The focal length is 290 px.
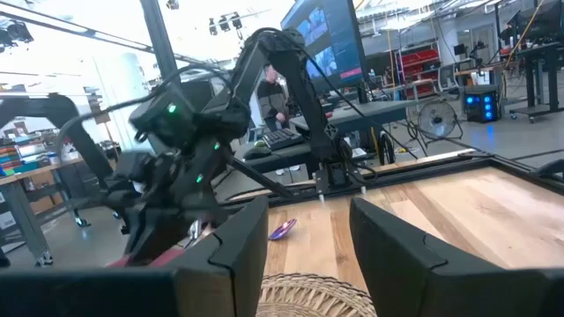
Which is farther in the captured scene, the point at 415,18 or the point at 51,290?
the point at 415,18

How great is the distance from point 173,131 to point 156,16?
444mm

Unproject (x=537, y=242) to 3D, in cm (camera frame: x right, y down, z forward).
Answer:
(35.0, 11.3, 38.7)

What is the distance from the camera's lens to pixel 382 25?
4904 mm

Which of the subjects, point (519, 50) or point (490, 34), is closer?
point (519, 50)

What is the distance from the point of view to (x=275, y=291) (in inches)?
15.95

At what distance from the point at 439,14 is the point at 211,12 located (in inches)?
154.95

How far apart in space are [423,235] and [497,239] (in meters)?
0.46

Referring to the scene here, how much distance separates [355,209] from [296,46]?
55.6 centimetres

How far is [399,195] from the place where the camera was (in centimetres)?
66.2

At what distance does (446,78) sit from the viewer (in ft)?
16.39

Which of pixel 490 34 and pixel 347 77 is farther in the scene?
pixel 490 34

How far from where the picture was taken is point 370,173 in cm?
80.2

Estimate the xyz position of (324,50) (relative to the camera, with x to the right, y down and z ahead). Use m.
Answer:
(0.176, -0.453, 1.175)

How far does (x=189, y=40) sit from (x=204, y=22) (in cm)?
41.1

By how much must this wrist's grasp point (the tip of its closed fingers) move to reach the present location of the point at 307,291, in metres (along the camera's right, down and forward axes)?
(0.024, 0.164, 0.284)

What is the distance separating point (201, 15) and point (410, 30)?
362.8 cm

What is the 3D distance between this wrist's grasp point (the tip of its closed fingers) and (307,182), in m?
0.79

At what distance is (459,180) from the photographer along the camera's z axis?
673 millimetres

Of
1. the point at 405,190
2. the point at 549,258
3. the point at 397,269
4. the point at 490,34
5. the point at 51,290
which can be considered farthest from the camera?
the point at 490,34

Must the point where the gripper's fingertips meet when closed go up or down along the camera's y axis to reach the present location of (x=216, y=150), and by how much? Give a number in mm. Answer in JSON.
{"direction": "up", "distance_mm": 33}

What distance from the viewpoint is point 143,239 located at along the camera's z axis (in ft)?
1.12

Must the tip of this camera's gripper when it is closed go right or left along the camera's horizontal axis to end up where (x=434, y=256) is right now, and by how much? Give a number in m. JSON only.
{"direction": "right", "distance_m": 0.023}

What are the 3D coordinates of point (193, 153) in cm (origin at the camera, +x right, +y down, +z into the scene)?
(-12.6, -0.9, 40.5)

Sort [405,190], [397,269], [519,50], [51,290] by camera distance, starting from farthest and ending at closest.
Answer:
[519,50], [405,190], [397,269], [51,290]

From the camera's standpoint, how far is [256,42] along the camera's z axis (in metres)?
0.53

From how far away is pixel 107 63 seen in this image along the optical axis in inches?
173.87
